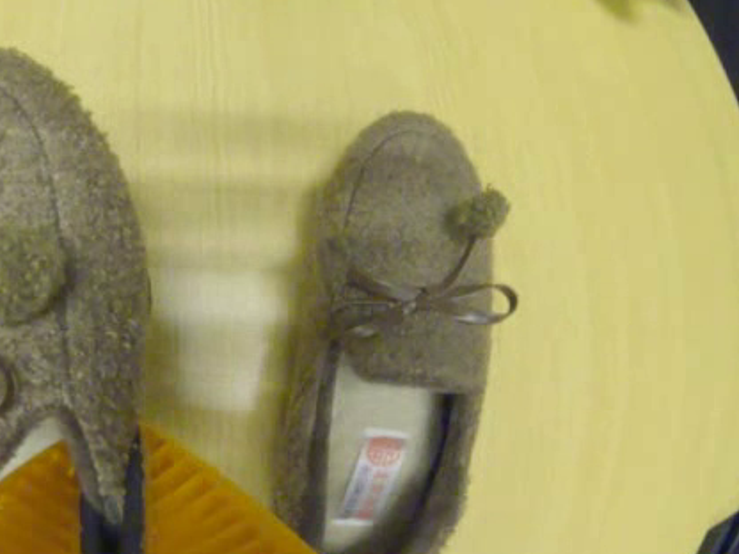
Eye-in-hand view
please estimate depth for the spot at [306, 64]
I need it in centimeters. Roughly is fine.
About 31 centimeters from the camera.

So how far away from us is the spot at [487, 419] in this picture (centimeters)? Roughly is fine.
Close to 29 centimeters.

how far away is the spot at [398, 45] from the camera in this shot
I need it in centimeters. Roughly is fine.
That's 33 centimeters.

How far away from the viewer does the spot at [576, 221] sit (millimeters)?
Roughly 337 millimeters.

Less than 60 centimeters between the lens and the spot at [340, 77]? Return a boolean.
true

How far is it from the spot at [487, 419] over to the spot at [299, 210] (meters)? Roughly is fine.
0.16 meters

